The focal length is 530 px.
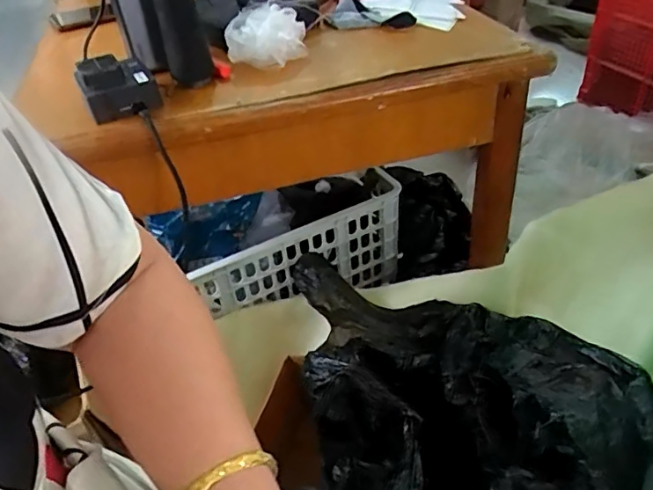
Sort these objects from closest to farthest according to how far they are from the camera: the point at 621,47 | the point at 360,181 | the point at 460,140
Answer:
the point at 460,140, the point at 360,181, the point at 621,47

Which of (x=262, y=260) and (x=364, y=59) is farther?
(x=262, y=260)

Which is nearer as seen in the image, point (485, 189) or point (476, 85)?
point (476, 85)

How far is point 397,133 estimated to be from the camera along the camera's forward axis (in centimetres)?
60.5

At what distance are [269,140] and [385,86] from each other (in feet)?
0.47

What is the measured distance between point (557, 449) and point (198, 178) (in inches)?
20.47

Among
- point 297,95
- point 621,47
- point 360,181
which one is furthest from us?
point 621,47

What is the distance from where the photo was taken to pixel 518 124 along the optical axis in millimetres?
628

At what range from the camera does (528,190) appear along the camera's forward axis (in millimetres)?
1285

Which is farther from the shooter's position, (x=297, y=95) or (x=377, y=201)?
(x=377, y=201)

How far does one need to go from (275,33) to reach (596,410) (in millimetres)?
577

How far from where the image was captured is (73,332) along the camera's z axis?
0.31m

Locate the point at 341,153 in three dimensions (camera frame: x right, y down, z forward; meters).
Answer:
(0.019, -0.110, 0.630)

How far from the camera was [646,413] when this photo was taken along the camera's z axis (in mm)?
658

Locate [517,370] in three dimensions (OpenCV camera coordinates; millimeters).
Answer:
(265, 174, 730)

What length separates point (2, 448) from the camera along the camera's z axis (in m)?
0.20

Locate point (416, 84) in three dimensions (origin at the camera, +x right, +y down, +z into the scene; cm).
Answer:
(10.2, -18.1, 58.9)

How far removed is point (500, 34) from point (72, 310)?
1.819ft

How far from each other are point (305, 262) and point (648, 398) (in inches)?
20.32

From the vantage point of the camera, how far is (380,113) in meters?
0.58

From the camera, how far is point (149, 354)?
1.013ft

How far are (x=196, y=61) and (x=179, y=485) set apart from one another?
453 mm

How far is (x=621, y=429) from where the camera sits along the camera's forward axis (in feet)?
2.02
